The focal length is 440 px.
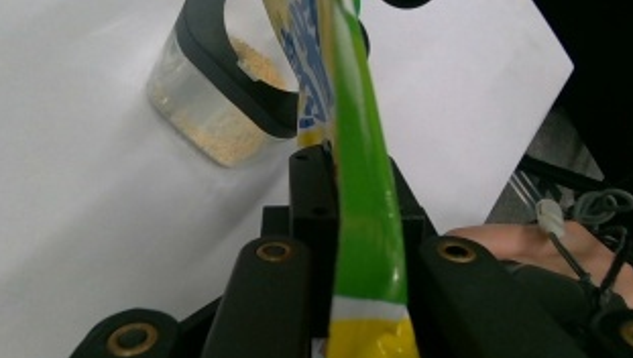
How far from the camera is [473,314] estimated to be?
0.062 metres

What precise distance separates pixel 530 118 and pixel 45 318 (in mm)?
397

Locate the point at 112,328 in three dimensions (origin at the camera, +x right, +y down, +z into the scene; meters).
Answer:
(-0.029, 0.022, 0.062)

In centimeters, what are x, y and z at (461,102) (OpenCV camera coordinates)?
(11.6, -6.2, 36.2)

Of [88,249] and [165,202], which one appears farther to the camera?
[165,202]

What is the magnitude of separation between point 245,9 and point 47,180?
15.4 centimetres

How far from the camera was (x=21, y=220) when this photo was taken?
0.633 ft

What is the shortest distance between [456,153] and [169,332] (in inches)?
12.53

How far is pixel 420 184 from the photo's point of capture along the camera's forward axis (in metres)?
0.325

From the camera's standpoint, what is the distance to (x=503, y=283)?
0.227 feet

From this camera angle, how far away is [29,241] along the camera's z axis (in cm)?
19.3

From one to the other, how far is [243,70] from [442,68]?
23.0 cm

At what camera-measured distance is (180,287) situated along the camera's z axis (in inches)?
8.83

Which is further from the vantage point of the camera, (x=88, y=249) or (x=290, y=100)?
(x=88, y=249)

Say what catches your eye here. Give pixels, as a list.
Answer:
- pouch [320,55]

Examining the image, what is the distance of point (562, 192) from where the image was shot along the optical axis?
56.23 inches

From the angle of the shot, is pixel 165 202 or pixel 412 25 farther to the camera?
pixel 412 25

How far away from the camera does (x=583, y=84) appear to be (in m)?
1.197
